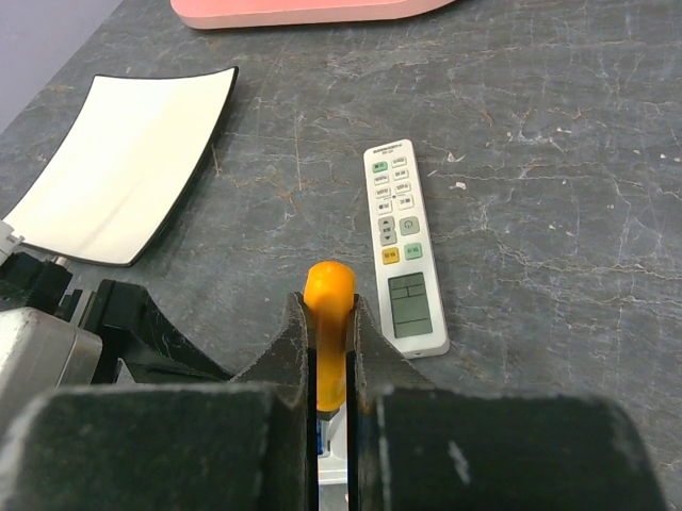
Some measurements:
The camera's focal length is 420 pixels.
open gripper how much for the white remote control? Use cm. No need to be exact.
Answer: 3cm.
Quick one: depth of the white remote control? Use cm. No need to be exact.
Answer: 24cm.
